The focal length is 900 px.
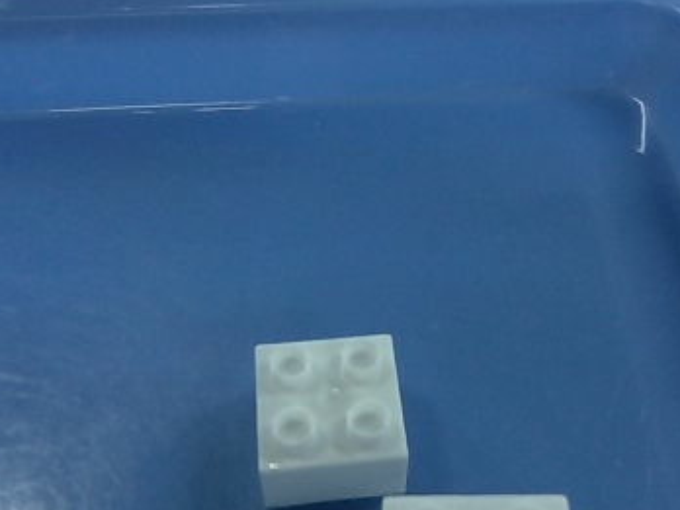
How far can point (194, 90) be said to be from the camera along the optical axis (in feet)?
0.937

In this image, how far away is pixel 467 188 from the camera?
0.871 ft

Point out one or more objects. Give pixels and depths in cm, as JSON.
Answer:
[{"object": "loose block", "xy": [331, 415], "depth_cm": 19.7}]

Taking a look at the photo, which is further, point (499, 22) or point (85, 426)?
point (499, 22)

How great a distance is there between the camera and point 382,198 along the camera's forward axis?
0.864 ft

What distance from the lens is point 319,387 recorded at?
202 mm

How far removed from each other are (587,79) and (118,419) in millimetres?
178

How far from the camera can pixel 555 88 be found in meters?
0.291

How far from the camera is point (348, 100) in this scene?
289mm

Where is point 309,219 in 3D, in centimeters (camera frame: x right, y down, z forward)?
(-0.8, -1.0, 25.9)

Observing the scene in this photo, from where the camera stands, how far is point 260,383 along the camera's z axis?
203 mm

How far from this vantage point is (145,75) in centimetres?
28.1

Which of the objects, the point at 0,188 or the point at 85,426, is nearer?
the point at 85,426

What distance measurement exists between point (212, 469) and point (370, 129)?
0.119 meters

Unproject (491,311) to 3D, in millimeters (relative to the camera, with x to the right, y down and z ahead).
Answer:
(40, 15, 238)

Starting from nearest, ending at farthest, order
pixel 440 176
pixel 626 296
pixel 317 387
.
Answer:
pixel 317 387 → pixel 626 296 → pixel 440 176

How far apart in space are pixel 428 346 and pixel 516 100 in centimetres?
9.9
